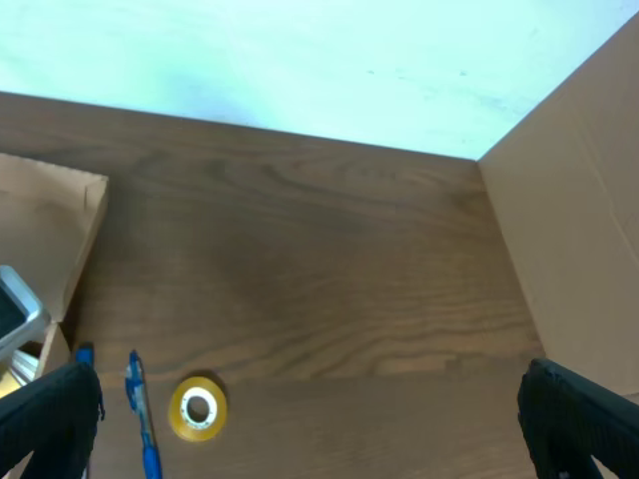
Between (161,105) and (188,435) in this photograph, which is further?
(161,105)

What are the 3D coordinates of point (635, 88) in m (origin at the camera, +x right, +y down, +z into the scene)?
(0.382, -0.183, 0.529)

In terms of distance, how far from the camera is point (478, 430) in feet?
1.718

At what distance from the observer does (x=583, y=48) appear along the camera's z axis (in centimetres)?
57.6

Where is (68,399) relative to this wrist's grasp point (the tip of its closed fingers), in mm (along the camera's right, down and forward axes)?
(-46, -3, -12)

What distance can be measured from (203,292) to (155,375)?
0.330ft

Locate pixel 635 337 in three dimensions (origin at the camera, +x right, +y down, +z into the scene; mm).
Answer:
(371, 115, 515)

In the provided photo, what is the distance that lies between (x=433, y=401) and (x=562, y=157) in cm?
38.4

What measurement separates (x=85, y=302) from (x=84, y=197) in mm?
118

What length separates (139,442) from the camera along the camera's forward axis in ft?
1.279

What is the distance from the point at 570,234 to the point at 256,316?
438 millimetres

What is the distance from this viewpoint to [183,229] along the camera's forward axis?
505 mm

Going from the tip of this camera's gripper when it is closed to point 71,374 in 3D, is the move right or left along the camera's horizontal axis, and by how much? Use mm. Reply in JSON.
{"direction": "left", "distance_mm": 47}

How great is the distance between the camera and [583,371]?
1.867ft

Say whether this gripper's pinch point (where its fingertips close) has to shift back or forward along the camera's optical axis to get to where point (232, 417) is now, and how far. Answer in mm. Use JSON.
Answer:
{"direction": "forward", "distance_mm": 334}

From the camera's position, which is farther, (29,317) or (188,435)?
(188,435)

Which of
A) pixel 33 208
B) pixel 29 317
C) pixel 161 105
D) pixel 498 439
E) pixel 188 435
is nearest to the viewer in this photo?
pixel 29 317

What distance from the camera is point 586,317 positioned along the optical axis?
22.47 inches

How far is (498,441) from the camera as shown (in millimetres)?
527

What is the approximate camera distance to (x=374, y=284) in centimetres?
56.7

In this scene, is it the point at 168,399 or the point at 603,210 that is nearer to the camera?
the point at 168,399

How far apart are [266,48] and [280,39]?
20mm

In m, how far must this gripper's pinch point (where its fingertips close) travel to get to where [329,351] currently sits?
0.416

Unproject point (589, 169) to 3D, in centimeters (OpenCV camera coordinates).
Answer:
(35.6, -9.2, 57.8)

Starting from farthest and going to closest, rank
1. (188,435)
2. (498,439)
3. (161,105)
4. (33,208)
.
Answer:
(161,105)
(498,439)
(33,208)
(188,435)

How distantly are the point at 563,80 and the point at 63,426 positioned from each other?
2.356 ft

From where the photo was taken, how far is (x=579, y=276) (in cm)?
58.1
